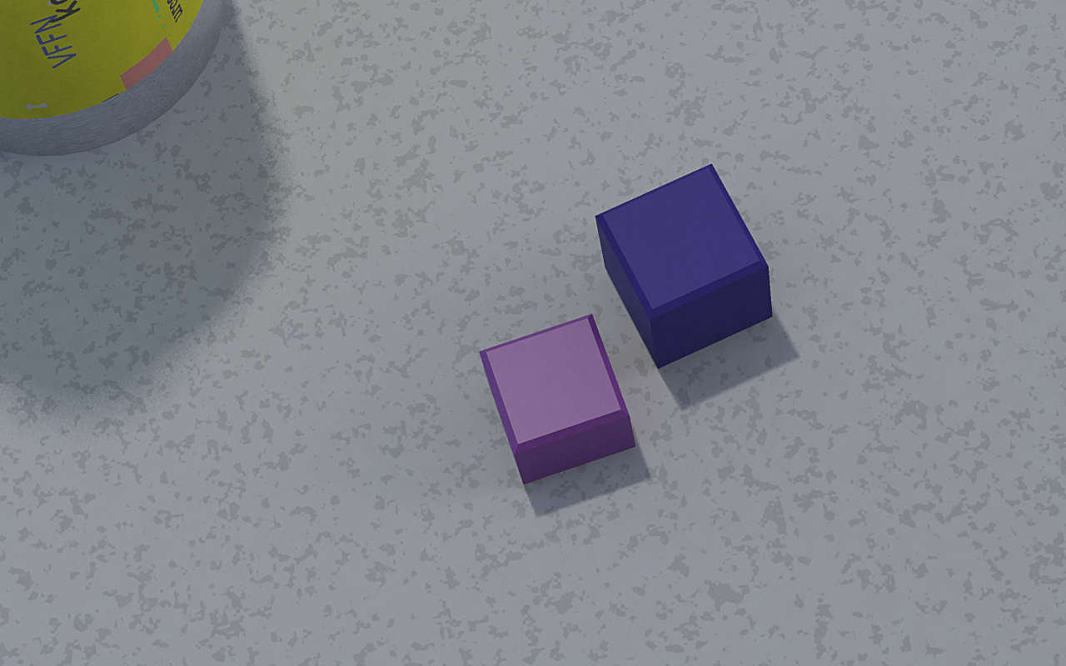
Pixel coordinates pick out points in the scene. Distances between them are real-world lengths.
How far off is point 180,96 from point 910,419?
0.156 metres

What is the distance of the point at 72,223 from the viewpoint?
0.570m

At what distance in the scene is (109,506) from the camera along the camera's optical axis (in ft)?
1.786

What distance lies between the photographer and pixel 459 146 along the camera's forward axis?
22.38 inches

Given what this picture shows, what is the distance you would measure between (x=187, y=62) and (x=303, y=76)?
0.074 ft

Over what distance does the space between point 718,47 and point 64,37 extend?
12.5cm

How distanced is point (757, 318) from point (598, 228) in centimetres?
3.4

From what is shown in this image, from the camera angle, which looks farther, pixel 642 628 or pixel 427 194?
pixel 427 194

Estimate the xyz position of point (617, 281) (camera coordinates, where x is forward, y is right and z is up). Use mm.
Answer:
(544, 15, 9)

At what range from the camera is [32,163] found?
0.577m

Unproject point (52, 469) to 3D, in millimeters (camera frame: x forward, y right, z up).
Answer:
(549, -89, -25)

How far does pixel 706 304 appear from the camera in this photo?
52.9cm

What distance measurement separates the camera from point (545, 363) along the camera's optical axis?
1.735 feet

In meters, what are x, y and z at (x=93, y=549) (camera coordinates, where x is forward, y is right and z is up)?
(0.541, -0.080, -0.039)

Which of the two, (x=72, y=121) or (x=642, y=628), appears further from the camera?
(x=72, y=121)

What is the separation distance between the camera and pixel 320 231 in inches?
22.20

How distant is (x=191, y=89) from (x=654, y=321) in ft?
0.372

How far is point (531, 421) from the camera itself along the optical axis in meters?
0.524

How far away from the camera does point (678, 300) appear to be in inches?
20.64

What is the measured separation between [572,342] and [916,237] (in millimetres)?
70

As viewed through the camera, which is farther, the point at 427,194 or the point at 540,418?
the point at 427,194
